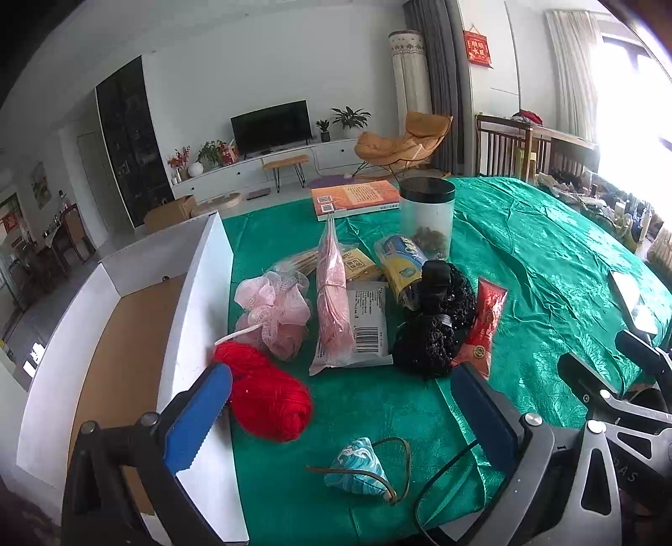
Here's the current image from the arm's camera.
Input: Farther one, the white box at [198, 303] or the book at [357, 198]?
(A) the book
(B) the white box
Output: A
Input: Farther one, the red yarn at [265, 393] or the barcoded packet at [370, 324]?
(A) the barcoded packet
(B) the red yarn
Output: A
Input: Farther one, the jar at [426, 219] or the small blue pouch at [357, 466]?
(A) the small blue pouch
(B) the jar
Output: B
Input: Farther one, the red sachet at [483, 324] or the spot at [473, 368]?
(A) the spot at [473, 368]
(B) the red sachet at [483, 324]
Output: B
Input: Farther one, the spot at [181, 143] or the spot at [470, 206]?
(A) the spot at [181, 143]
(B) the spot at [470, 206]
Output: A
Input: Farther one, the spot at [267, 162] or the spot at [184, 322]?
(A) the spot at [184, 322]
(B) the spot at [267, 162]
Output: B
